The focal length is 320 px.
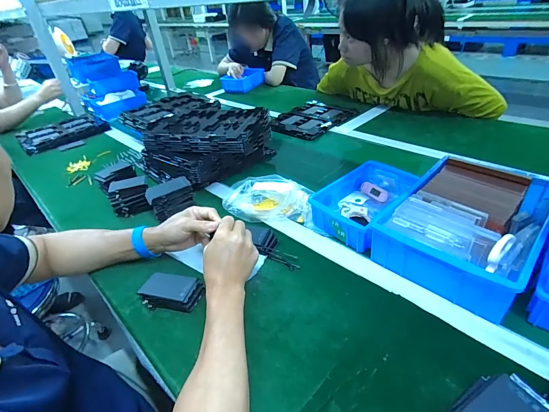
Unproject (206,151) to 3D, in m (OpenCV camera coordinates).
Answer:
(-0.164, -0.132, 0.767)

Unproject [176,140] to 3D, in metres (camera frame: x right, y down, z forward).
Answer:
(-0.247, -0.164, 0.798)

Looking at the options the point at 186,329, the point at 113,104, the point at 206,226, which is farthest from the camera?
the point at 113,104

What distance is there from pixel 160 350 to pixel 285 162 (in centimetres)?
63.4

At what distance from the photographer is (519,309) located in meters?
0.420

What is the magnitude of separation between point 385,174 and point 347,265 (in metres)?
0.233

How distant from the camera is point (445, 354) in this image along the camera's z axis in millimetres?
393

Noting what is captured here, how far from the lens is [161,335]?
44.7 cm

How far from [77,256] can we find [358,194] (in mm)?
543

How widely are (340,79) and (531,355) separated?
3.599ft

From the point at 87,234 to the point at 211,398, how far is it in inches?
15.96

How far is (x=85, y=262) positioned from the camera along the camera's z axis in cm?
55.6

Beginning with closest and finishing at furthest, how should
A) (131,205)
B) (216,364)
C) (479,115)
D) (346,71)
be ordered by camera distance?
(216,364) < (131,205) < (479,115) < (346,71)

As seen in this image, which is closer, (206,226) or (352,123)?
(206,226)

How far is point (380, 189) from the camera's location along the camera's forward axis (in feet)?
2.148

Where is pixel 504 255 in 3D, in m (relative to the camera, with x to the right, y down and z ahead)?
(0.328, 0.070, 0.444)

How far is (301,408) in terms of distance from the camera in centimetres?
35.5

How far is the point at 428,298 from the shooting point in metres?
0.456

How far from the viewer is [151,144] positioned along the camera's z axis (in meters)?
0.820

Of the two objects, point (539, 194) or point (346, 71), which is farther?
point (346, 71)

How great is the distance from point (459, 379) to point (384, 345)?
8.8 cm

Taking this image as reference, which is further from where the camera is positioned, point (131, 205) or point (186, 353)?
point (131, 205)

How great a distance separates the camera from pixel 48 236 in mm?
561
